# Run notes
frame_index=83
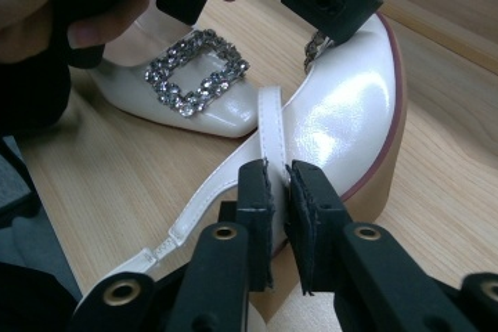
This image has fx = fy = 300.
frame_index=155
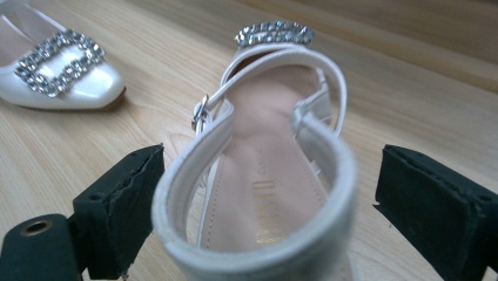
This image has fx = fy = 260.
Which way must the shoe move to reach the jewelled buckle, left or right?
Left.
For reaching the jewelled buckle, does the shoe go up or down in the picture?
Up.
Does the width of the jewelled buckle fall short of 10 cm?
Yes.
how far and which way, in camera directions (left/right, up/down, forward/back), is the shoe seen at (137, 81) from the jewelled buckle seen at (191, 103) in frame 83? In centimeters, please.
Left: 3.3 cm, up: 1.4 cm, forward: 0.5 cm.
